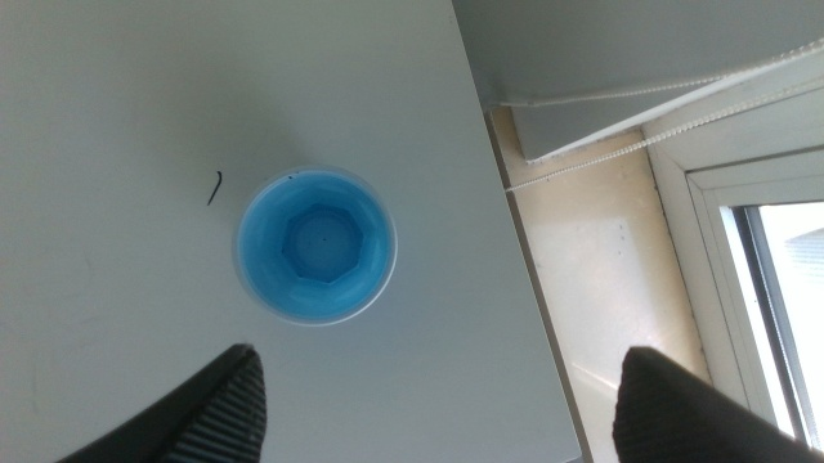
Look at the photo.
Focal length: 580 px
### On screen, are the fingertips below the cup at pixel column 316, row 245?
Yes.

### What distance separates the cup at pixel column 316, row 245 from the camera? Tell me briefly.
I'd say 33.8 cm.

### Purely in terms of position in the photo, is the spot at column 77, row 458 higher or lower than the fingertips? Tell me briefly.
The spot at column 77, row 458 is lower in the photo.

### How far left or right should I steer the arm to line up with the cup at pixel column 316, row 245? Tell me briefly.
Close to 6.2 cm to the left.

